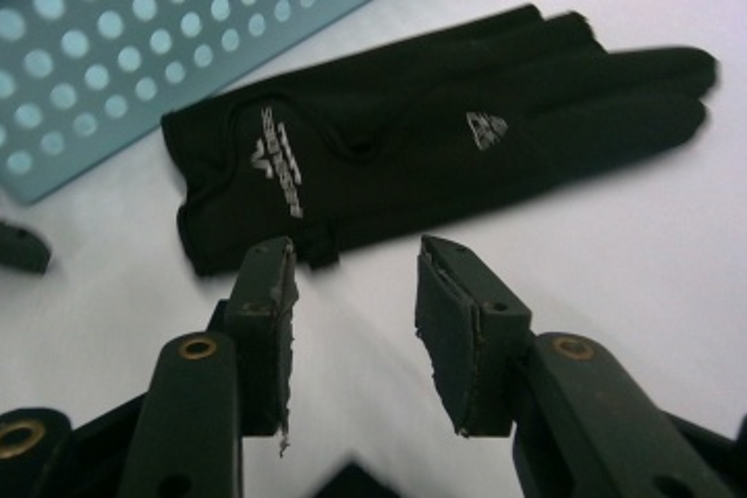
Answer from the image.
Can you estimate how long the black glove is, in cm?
20.9 cm
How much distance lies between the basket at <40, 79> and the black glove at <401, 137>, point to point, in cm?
14.1 cm
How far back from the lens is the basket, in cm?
17.3 cm
